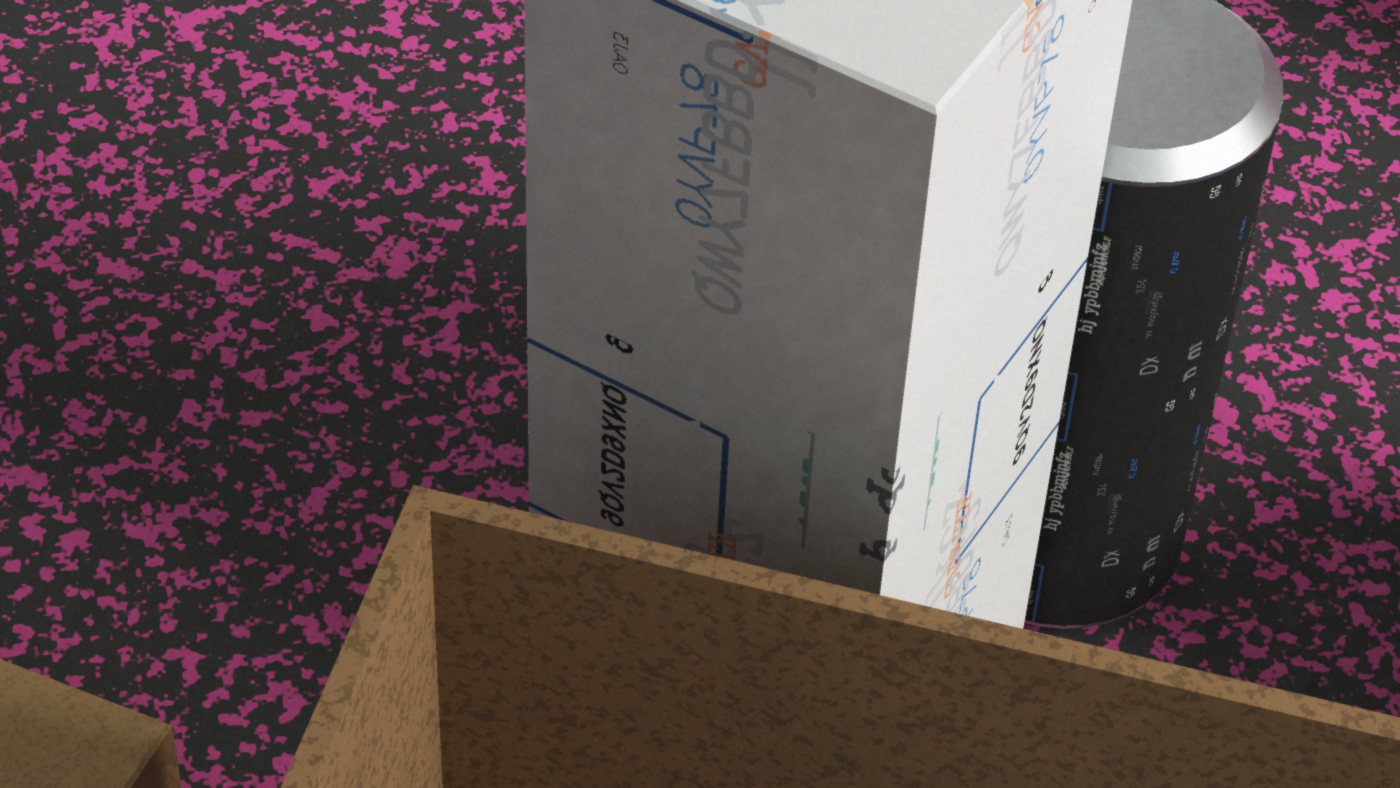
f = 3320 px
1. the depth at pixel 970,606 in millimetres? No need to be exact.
613
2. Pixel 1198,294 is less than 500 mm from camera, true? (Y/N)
N
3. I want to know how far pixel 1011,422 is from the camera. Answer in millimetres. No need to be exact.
582
